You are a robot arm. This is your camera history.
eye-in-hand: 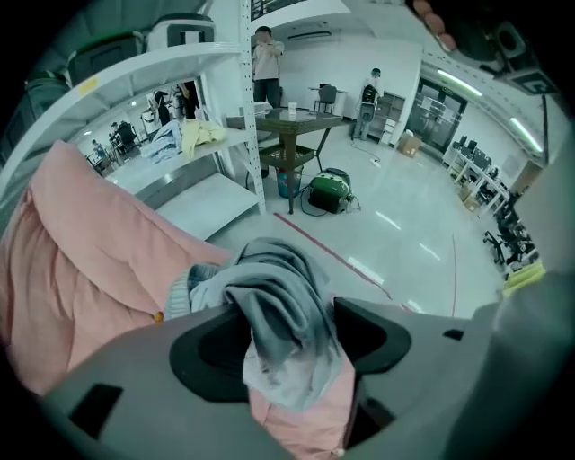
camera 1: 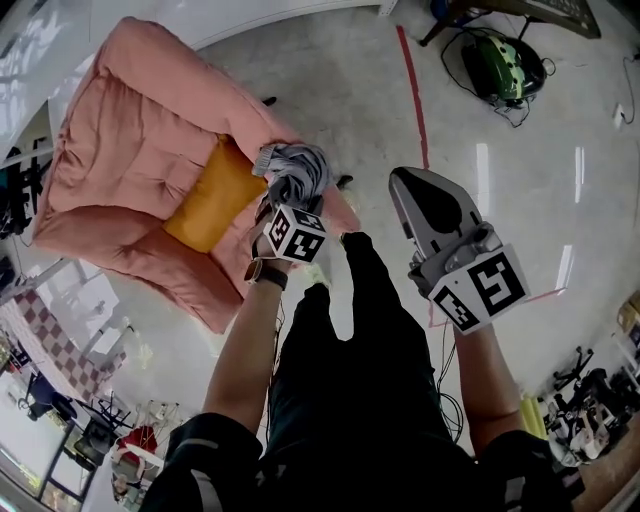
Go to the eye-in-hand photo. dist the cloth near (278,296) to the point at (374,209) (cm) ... 133.8
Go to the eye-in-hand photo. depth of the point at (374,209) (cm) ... 113.7
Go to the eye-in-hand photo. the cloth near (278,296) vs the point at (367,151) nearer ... cloth near (278,296)
